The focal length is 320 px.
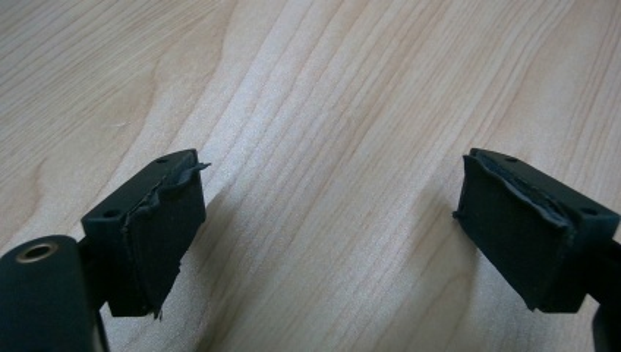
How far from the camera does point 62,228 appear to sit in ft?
0.32

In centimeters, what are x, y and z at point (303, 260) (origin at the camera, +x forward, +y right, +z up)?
(9.5, -0.2, -2.5)

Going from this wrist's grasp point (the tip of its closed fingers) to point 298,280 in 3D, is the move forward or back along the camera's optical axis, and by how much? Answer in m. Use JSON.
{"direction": "back", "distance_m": 0.019}

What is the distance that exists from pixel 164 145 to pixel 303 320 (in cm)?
7.4

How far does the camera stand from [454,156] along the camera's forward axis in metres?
0.11

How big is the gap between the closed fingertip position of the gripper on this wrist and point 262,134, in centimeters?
3.1

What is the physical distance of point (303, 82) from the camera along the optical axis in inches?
4.79

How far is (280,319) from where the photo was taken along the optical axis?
88mm

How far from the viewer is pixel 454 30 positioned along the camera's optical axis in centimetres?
13.4

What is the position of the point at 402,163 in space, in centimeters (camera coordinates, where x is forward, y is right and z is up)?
(10.8, 3.1, 0.4)

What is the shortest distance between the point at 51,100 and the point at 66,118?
1.1 cm

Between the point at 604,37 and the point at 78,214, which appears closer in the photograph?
the point at 78,214

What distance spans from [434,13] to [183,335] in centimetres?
15.4

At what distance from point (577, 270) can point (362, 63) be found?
0.10 metres

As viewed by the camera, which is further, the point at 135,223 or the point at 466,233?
the point at 466,233

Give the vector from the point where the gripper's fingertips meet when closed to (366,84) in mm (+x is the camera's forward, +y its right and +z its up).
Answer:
(10, 12, 37)

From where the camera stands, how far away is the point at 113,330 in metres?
0.09

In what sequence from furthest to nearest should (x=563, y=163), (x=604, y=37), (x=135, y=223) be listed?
(x=604, y=37)
(x=563, y=163)
(x=135, y=223)

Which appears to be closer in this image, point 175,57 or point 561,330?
point 561,330

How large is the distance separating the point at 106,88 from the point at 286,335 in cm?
11.0

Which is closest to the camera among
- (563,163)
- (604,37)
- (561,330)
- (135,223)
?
(135,223)

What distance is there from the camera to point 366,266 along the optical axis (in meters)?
0.09

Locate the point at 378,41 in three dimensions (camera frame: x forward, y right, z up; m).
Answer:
(0.131, 0.028, 0.056)

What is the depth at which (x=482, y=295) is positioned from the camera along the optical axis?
91 millimetres

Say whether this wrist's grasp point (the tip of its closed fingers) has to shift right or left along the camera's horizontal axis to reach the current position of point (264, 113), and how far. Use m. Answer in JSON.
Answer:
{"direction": "left", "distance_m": 0.027}

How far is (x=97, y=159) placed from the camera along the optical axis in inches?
4.25
